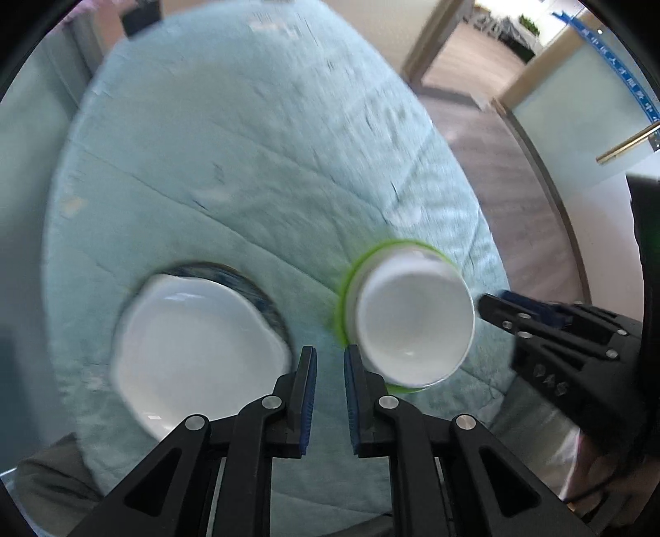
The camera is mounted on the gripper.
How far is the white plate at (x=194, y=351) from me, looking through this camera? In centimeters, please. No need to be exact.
Around 19 cm.
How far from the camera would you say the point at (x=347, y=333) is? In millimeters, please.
Around 174 mm.
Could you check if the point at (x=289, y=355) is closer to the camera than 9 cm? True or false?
False.
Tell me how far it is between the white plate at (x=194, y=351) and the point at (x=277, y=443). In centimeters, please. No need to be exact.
Around 17 cm.
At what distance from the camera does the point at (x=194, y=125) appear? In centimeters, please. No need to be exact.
Around 24 cm.
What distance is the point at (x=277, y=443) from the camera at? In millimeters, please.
Around 63 mm.
